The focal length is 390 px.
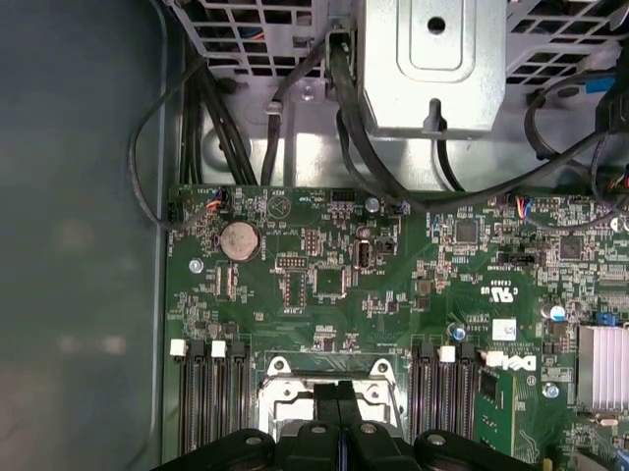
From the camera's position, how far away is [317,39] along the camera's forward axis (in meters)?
0.177

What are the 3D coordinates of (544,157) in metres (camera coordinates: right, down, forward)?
(0.123, -0.043, 0.204)

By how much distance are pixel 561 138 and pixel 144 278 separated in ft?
0.801

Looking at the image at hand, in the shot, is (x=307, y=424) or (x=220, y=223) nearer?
(x=307, y=424)

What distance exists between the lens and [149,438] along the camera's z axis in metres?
0.199

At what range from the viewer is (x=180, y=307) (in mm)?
211

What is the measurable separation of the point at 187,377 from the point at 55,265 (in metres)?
0.107

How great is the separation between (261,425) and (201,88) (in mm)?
187

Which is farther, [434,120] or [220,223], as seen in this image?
[220,223]

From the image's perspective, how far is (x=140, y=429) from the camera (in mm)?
188

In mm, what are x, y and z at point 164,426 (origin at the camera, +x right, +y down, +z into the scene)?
(-80, 101, 208)

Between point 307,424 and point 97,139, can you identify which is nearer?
point 307,424

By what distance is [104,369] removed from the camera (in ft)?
0.507

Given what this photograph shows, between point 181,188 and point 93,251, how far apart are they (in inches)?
2.96

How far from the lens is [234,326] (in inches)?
8.29

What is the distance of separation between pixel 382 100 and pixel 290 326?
0.129 m

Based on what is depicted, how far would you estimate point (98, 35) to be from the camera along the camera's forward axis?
14.4 centimetres

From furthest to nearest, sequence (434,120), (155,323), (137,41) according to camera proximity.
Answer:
1. (155,323)
2. (137,41)
3. (434,120)

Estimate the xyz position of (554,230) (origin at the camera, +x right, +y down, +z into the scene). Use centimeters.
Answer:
(13.3, -0.5, 21.2)

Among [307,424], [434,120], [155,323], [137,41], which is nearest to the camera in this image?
[307,424]

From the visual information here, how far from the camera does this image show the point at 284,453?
0.098 meters

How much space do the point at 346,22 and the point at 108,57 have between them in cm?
9.5

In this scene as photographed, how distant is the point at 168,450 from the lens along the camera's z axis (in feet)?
0.685
